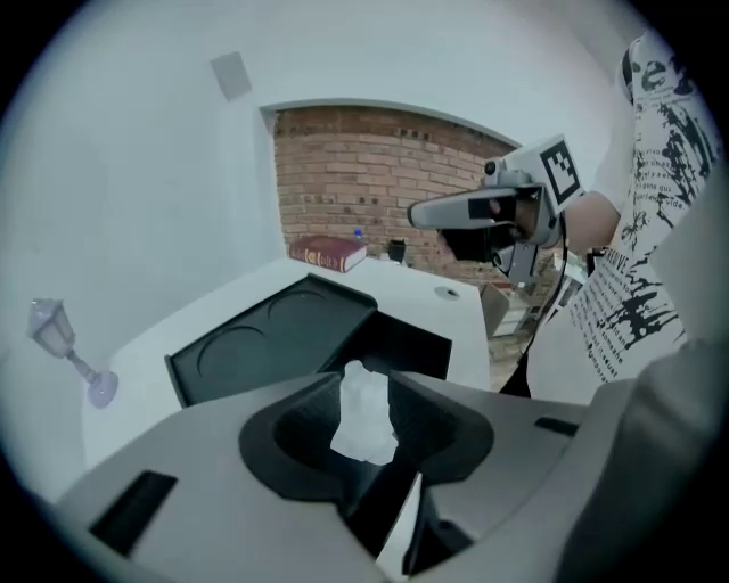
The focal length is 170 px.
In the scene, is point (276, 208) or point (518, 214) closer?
point (518, 214)

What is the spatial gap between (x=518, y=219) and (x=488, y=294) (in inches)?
66.96

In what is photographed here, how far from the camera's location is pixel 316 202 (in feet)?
3.595

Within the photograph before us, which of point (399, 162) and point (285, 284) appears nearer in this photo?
point (285, 284)

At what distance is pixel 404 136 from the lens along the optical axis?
2.896 ft

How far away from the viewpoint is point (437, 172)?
101.3cm

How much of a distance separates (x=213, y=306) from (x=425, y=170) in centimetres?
134.9

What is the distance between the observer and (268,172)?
89.2cm

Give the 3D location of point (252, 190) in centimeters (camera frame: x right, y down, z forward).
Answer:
(-64.2, -57.5, 80.2)

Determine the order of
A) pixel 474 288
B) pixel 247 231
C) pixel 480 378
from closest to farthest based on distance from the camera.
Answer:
pixel 480 378 → pixel 474 288 → pixel 247 231

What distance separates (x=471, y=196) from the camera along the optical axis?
0.154 meters

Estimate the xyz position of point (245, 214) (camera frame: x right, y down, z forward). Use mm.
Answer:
(-715, -460, 865)

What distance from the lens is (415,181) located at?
3.441 feet

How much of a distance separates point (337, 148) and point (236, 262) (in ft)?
3.180

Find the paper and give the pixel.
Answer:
(366, 412)

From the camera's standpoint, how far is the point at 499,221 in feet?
0.518

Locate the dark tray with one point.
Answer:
[403, 341]

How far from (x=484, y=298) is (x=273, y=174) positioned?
2089mm

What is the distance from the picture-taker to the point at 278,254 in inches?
46.62
